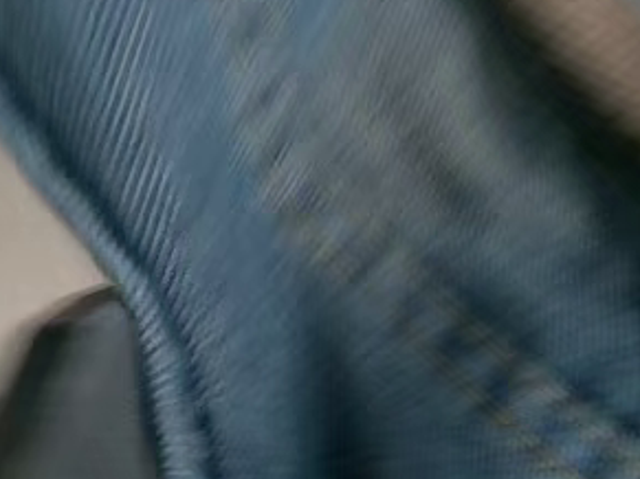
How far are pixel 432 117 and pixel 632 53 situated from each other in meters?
0.030

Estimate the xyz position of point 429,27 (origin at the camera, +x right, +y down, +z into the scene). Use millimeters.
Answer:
(15, -29, 117)

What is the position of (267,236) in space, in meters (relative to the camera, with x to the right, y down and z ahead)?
(-0.006, -0.001, 0.098)

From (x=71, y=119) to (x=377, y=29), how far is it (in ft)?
0.153

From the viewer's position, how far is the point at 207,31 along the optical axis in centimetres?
9.6

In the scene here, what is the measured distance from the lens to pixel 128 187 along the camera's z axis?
85 mm

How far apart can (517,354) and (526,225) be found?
0.018m

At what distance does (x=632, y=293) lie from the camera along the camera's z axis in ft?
0.348

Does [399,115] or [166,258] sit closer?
[166,258]

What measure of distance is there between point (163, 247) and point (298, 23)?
3.7 centimetres

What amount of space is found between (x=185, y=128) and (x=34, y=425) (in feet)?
0.117

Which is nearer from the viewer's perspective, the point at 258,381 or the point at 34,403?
the point at 34,403

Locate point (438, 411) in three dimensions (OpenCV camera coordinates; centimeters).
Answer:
(1.4, 2.0, 9.9)

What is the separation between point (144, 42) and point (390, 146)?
36 millimetres

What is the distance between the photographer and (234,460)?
9.1 centimetres

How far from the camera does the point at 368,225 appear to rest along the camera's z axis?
106 mm

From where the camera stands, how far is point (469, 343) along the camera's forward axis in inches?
4.05

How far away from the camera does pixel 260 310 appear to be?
3.77 inches

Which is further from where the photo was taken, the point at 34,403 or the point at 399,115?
the point at 399,115

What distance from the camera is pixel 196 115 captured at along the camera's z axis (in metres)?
0.093

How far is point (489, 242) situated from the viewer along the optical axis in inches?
4.31
